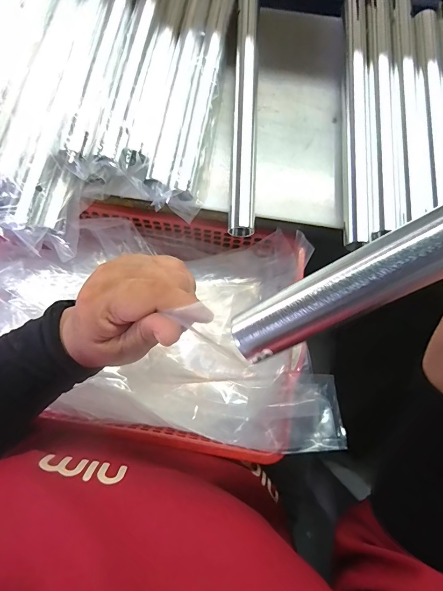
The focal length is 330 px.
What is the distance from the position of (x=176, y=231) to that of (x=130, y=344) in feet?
0.844

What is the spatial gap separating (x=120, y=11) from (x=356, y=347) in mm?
518

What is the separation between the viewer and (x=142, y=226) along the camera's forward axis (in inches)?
17.29

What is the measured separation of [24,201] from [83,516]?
28.2cm

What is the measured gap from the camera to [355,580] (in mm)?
217

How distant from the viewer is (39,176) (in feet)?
1.093

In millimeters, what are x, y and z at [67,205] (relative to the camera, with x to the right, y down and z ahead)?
(-164, -96, 349)

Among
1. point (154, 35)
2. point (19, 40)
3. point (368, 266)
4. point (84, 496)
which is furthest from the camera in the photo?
point (154, 35)

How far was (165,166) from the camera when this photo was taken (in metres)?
0.362

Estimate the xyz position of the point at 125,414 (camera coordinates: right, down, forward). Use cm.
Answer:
(-10.3, 12.7, 35.4)

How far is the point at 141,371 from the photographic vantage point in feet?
1.295

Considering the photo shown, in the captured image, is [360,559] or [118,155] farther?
[118,155]

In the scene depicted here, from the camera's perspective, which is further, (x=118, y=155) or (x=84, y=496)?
(x=118, y=155)

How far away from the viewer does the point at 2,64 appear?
330 mm

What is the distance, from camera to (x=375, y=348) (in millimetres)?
455

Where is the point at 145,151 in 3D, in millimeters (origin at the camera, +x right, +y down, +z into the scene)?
(-85, -161, 363)

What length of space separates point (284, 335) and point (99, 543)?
160 mm

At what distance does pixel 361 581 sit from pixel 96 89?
0.485 m

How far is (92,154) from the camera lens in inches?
13.30

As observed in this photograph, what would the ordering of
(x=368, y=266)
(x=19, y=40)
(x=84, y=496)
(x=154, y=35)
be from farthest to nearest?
(x=154, y=35), (x=19, y=40), (x=84, y=496), (x=368, y=266)

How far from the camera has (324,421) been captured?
13.73 inches

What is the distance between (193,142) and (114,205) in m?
0.124

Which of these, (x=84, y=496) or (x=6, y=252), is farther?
(x=6, y=252)
